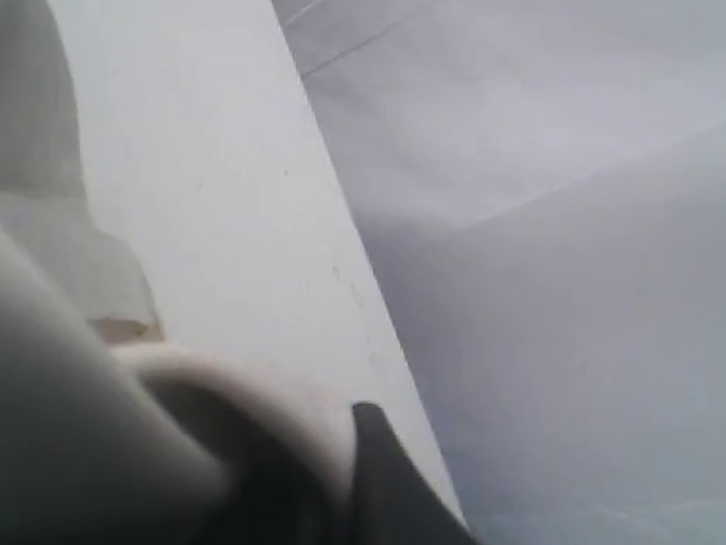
Checking the surface at column 419, row 242 against the surface at column 259, row 527, the one with less depth is the surface at column 259, row 527.
The picture puts the surface at column 559, row 299 at a depth of 525 millimeters.
Relative to the surface at column 186, row 165, the surface at column 653, row 531 is further back by 122 millimeters.
The surface at column 485, row 16 has a depth from the camera of 510 millimeters.
The camera sees the surface at column 336, row 219 at a depth of 506 millimeters.
